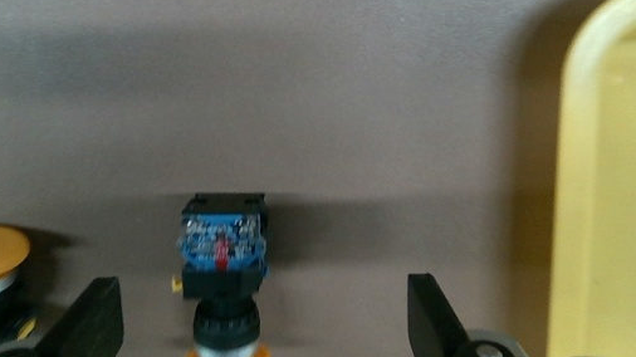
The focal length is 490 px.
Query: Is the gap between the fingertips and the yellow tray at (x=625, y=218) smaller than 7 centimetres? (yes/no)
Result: No
